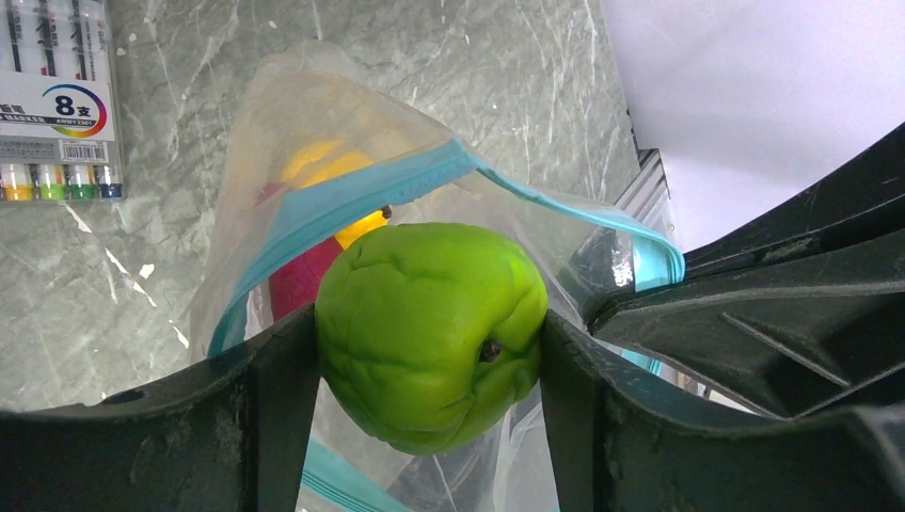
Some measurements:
Width-wise, the bright-green knobbly plastic toy fruit comes in at 2.3 inches.
The distance between the lens and the bright-green knobbly plastic toy fruit is 4.3 inches.
